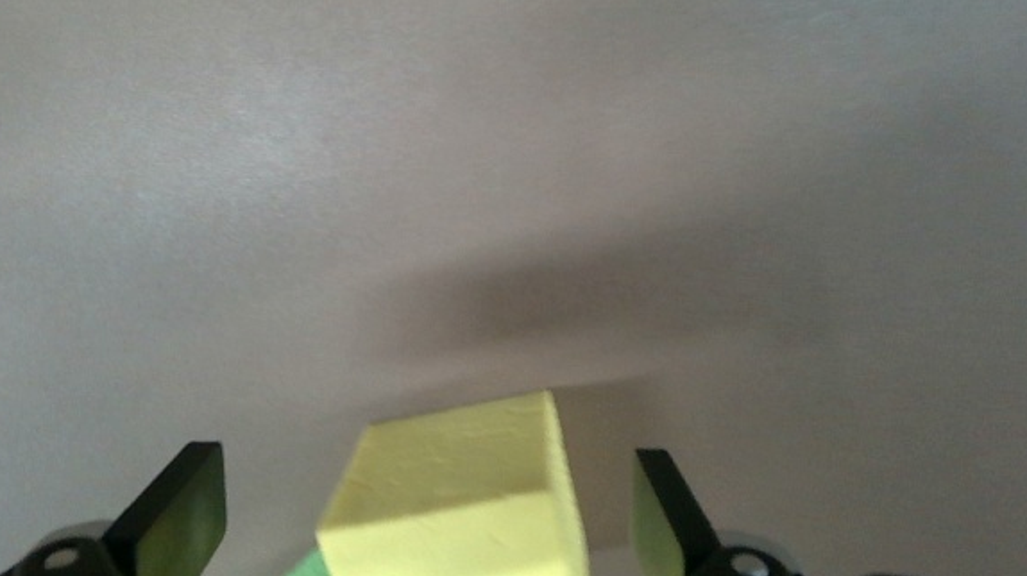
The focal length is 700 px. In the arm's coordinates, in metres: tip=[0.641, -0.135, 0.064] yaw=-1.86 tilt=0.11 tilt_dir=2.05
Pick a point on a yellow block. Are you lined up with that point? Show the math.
Yellow block: pixel (453, 544)
Where the gripper would land: (457, 374)
Offset right in the image ~ 0.004 m
Offset up in the image ~ -0.023 m
Image right, in the arm's axes = (cos(yaw), sin(yaw)) = (cos(-1.86), sin(-1.86)) = (-0.285, -0.958)
Image up, in the arm's axes = (-sin(yaw), cos(yaw)) = (0.958, -0.285)
Move = offset right * image right + offset up * image up = 0.004 * (-0.285, -0.958) + (-0.023) * (0.958, -0.285) = (-0.023, 0.003) m
Goal = tip + move = (0.641, -0.135) + (-0.023, 0.003) = (0.618, -0.132) m
Distance to move = sqrt((-0.023)**2 + 0.003**2) = 0.023 m
Lined up (within 0.02 m)? 0.023 >= 0.02, so no
